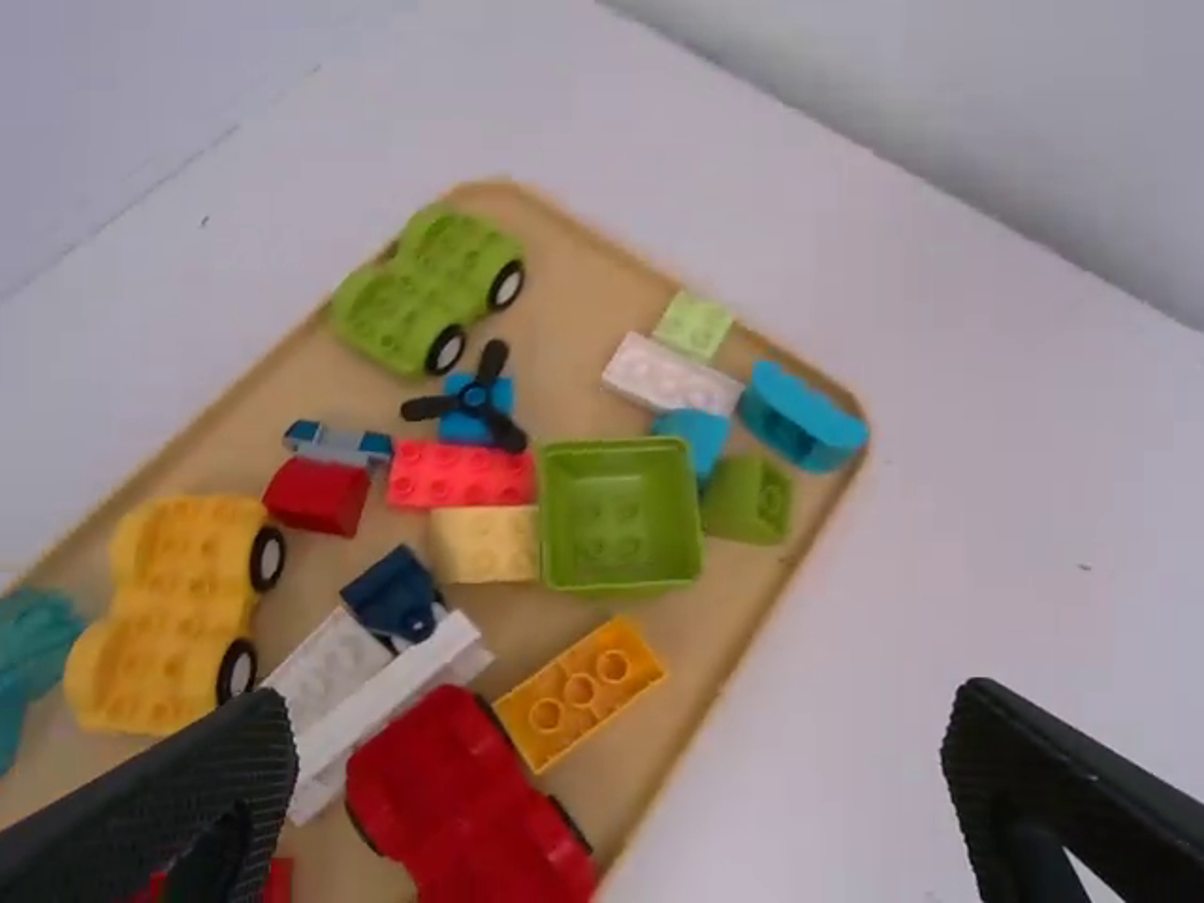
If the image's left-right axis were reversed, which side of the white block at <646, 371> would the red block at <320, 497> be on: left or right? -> Right.
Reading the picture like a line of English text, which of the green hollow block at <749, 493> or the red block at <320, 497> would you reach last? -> The green hollow block.
